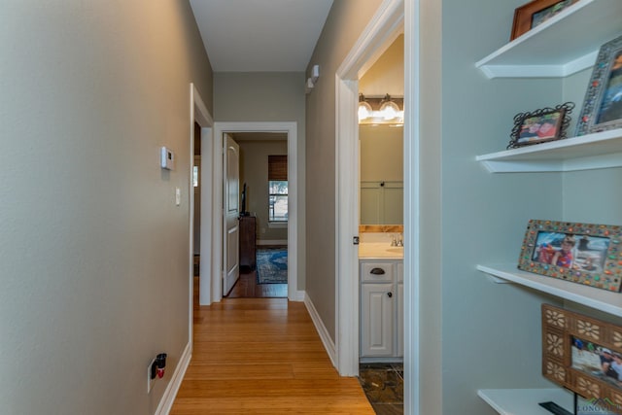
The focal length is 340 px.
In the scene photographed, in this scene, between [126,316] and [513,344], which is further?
[126,316]

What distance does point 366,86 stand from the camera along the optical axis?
3.08 metres

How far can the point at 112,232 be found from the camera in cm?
120

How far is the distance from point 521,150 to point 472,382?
0.73m

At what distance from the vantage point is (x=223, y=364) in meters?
2.38

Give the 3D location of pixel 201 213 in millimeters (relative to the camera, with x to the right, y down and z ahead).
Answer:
(-1178, 63, 3617)

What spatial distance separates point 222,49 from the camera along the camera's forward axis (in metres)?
3.26

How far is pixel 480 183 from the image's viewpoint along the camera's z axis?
1.07 m

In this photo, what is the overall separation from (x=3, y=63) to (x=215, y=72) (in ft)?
11.1

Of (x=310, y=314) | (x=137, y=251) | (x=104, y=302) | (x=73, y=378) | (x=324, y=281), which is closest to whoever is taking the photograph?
(x=73, y=378)

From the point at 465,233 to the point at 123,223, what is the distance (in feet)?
4.07

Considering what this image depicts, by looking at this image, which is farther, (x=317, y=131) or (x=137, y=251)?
(x=317, y=131)

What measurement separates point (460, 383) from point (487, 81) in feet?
3.16

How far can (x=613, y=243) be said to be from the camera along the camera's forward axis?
772 millimetres

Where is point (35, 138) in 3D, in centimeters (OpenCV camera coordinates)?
(-64, -16, 78)

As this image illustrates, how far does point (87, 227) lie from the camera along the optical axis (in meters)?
1.03

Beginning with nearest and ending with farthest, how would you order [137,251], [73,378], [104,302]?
[73,378] < [104,302] < [137,251]

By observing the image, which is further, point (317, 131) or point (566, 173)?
point (317, 131)

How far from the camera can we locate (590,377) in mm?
848

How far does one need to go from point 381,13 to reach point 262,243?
7.09 metres

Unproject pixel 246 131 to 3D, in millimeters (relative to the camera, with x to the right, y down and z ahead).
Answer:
(-741, -869, 3850)

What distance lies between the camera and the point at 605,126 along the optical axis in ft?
2.43

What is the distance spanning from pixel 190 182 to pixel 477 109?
2037 mm
